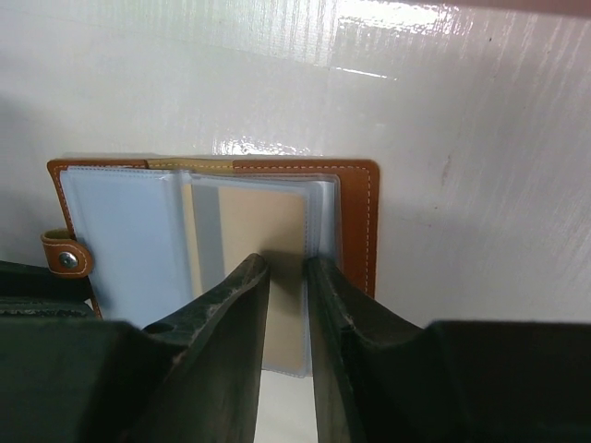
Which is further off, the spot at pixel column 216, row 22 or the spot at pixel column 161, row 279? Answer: the spot at pixel column 161, row 279
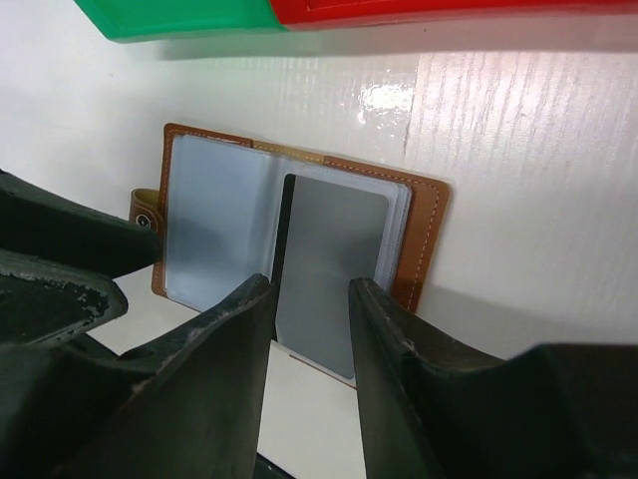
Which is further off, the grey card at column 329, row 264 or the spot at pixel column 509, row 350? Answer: the grey card at column 329, row 264
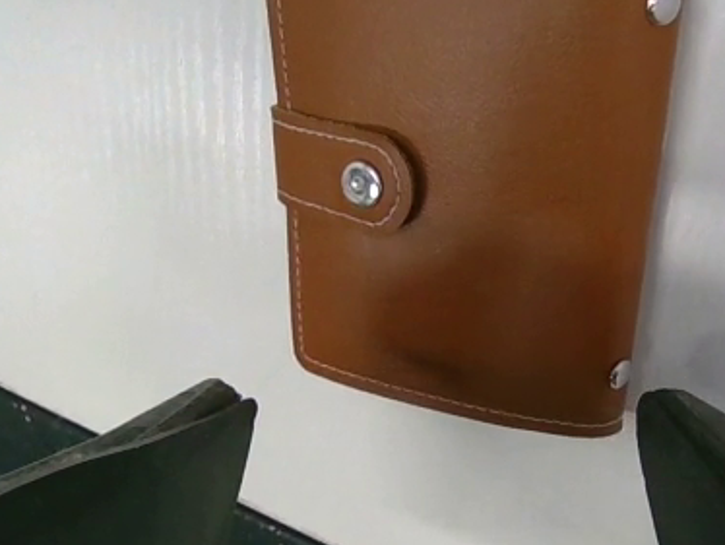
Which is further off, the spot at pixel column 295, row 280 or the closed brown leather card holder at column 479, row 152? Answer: the spot at pixel column 295, row 280
